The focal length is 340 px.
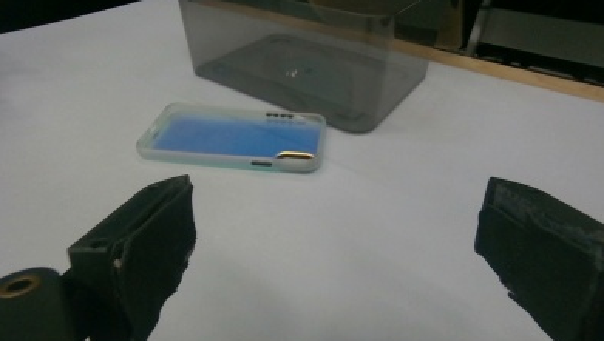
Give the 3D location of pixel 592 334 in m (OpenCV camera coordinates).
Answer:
(0.051, 0.029, 0.058)

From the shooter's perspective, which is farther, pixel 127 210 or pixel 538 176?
pixel 538 176

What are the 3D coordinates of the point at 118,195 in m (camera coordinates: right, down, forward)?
(-0.130, 0.017, 0.235)

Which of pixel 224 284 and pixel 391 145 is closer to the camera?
pixel 224 284

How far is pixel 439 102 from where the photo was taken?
0.340 metres

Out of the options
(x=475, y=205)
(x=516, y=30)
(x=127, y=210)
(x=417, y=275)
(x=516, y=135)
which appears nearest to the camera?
(x=127, y=210)

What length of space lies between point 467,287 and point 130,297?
177mm

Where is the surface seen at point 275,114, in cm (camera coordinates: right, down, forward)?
(-2.4, -5.2, 31.5)

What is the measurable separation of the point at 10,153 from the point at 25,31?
334 mm

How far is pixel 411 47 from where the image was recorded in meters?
0.293

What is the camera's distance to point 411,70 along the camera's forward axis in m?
0.321

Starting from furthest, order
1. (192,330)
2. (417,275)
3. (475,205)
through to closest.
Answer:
(475,205) → (417,275) → (192,330)

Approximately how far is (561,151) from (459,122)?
0.272 ft

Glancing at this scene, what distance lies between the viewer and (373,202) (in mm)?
231

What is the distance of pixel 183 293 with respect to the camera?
0.178 m

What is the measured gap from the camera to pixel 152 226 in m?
0.070

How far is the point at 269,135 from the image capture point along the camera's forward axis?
0.952 feet

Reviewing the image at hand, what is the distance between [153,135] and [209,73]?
0.107 m

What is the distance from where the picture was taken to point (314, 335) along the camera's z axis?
16.3 centimetres

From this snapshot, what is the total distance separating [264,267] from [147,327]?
0.126 metres

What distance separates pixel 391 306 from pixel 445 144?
163mm

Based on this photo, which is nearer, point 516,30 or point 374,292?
point 374,292

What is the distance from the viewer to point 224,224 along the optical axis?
216mm
